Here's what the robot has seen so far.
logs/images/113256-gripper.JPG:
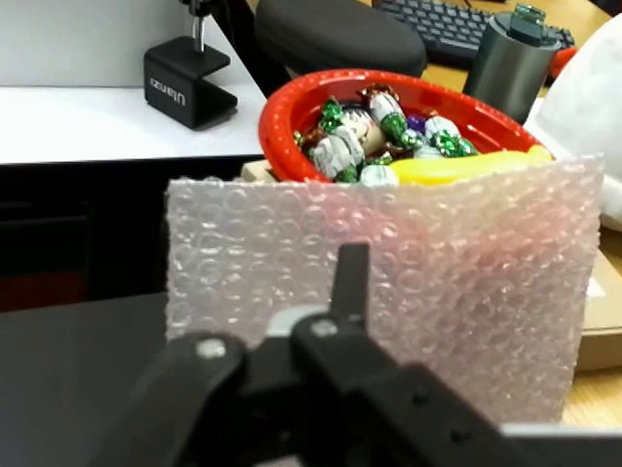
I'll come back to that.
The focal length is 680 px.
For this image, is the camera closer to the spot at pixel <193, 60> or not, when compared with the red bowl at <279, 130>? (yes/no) No
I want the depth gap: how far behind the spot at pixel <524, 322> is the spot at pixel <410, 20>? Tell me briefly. Something like 59 cm.
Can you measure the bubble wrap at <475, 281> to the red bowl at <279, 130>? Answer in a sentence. The distance is about 11 cm.
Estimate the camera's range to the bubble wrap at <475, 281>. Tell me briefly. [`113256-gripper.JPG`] Estimated at 29 cm.
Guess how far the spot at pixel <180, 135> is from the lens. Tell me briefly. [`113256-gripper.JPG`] Approximately 81 cm.
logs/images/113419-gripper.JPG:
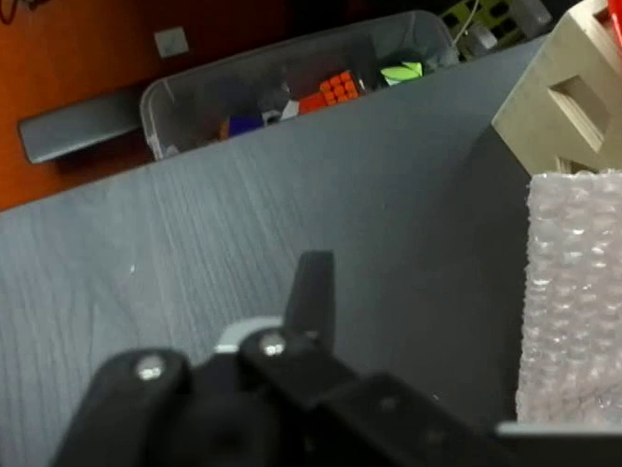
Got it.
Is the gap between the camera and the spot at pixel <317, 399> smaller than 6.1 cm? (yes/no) No
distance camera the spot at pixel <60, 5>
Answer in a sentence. It's roughly 126 cm from the lens.
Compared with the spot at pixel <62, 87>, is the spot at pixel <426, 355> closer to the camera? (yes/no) Yes
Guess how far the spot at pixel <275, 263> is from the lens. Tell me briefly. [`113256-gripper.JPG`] 27 cm, roughly.
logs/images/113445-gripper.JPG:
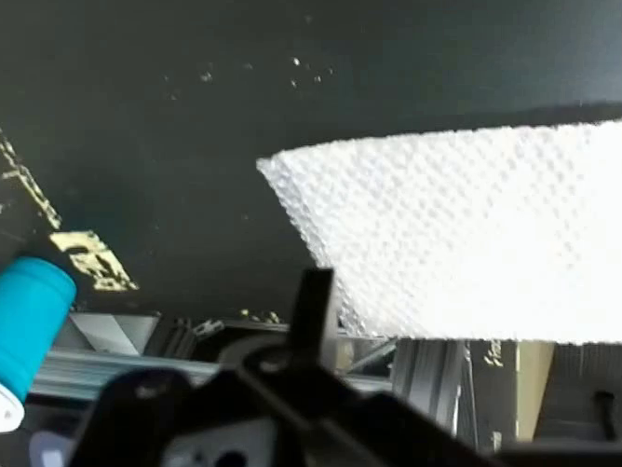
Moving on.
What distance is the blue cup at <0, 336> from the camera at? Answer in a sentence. The camera is 58 cm from the blue cup at <0, 336>.
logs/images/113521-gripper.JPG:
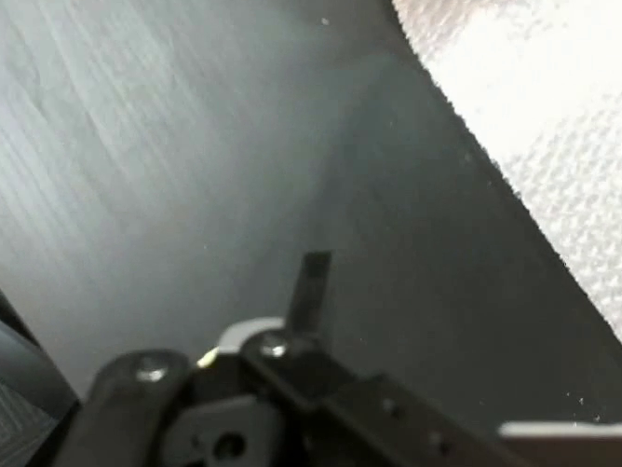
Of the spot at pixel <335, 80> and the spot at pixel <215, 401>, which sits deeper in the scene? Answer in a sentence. The spot at pixel <335, 80> is more distant.
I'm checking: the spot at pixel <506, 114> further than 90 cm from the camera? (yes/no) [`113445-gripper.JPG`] No
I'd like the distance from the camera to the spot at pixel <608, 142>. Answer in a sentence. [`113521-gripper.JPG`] The camera is 41 cm from the spot at pixel <608, 142>.
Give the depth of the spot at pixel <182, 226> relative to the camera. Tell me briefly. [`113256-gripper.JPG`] Close to 26 cm.
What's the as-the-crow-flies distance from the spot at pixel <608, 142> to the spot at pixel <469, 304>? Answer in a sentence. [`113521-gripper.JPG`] They're about 14 cm apart.
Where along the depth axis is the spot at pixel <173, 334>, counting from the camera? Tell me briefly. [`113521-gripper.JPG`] 41 cm from the camera.
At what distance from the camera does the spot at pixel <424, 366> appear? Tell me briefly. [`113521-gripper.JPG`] Roughly 43 cm from the viewpoint.
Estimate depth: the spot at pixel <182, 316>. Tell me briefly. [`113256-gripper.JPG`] Around 27 cm.
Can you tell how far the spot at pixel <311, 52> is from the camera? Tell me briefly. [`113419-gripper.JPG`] 100 cm or so.
